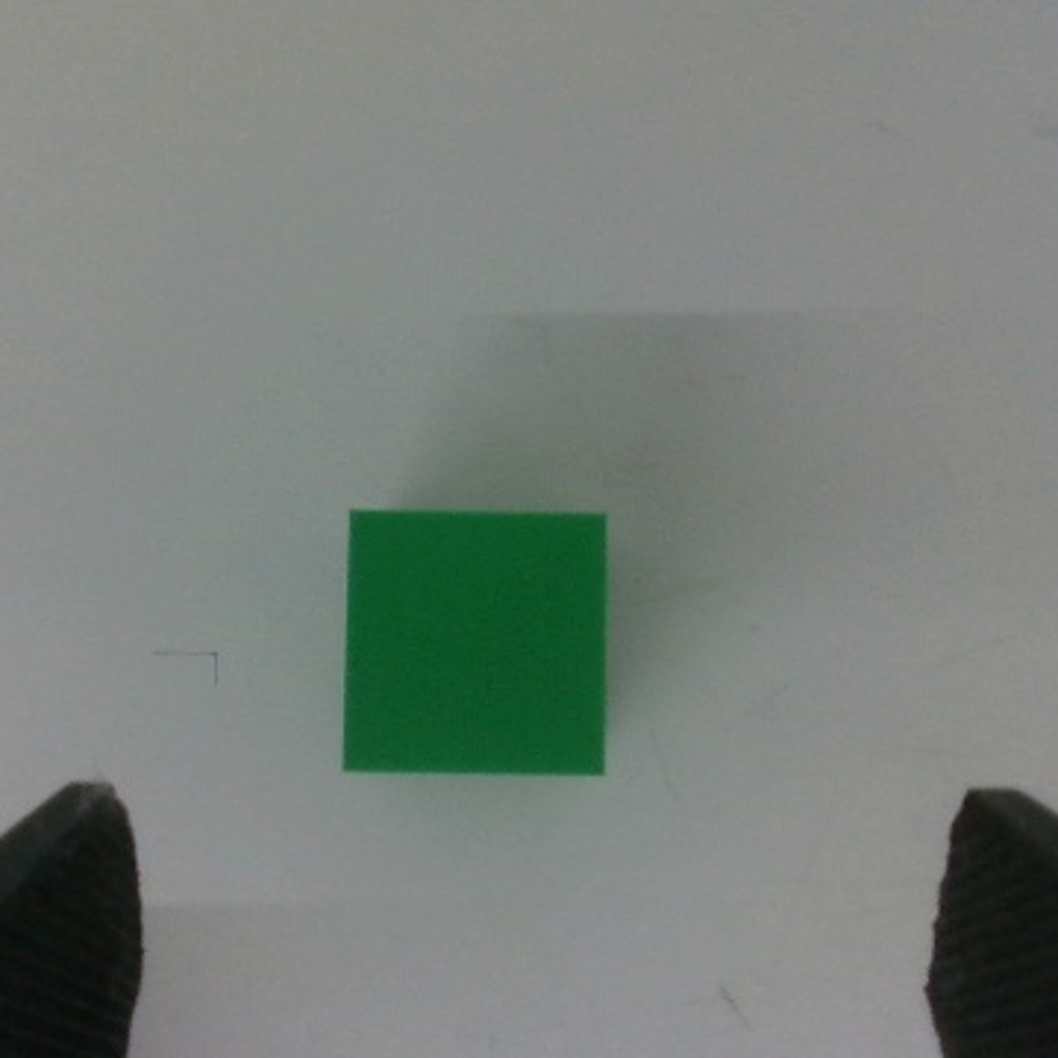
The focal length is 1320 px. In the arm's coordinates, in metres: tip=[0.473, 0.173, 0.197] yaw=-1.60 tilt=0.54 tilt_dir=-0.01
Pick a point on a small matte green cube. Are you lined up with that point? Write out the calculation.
Small matte green cube: at (477, 683)
Where the gripper would land: (505, 831)
Error right in the picture ~ -0.005 m
Error up in the picture ~ 0.029 m
Picture right, in the arm's axes = (cos(yaw), sin(yaw)) = (cos(-1.60), sin(-1.60)) = (-0.029, -1.000)
Picture up, in the arm's axes = (-sin(yaw), cos(yaw)) = (1.000, -0.029)
Move = error right * picture right + error up * picture up = -0.005 * (-0.029, -1.000) + 0.029 * (1.000, -0.029) = (0.029, 0.004) m
Goal = tip + move = (0.473, 0.173) + (0.029, 0.004) = (0.502, 0.177) m
Distance to move = sqrt(0.029**2 + 0.004**2) = 0.029 m
Lined up (within 0.02 m)? 0.029 >= 0.02, so no
